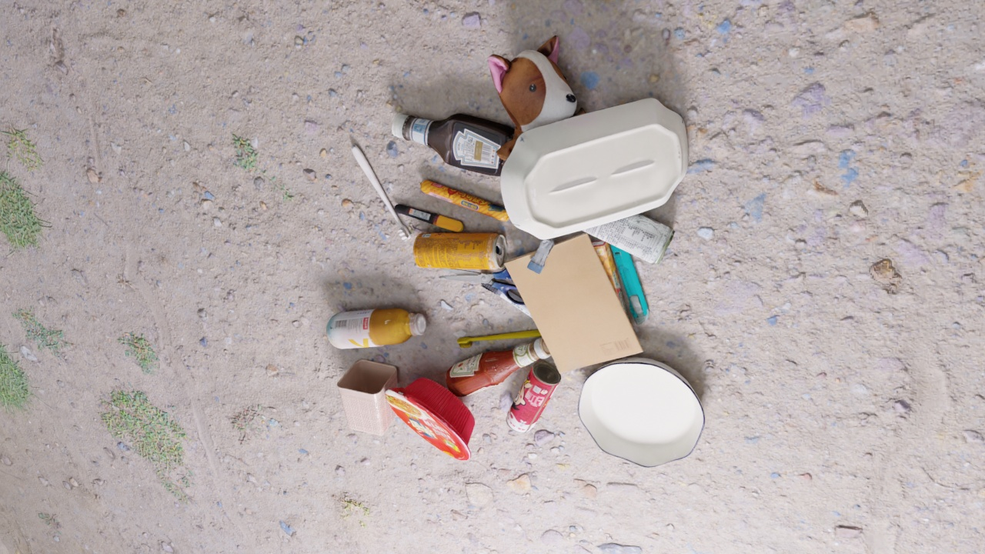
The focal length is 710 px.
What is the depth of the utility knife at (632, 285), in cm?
108.1
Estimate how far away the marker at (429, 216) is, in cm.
115.7
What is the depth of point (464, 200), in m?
1.10
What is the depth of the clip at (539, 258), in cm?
106.9
